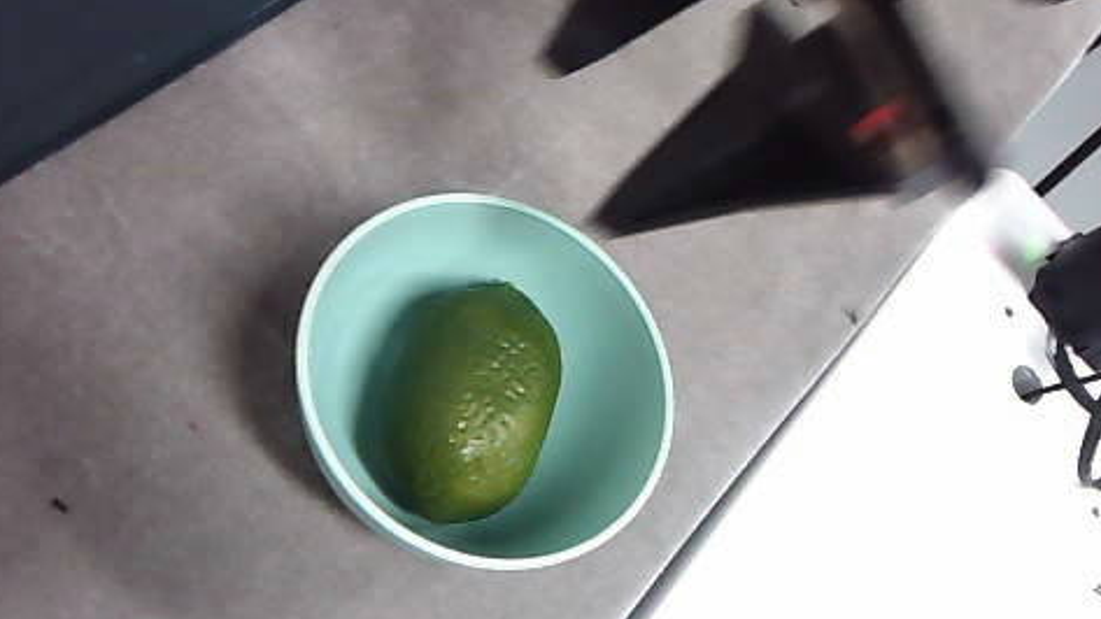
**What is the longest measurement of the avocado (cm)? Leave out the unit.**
8.0

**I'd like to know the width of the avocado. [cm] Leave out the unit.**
4.9

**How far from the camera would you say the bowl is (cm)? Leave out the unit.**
35.5

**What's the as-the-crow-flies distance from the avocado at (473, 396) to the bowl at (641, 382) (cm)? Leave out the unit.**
6.2

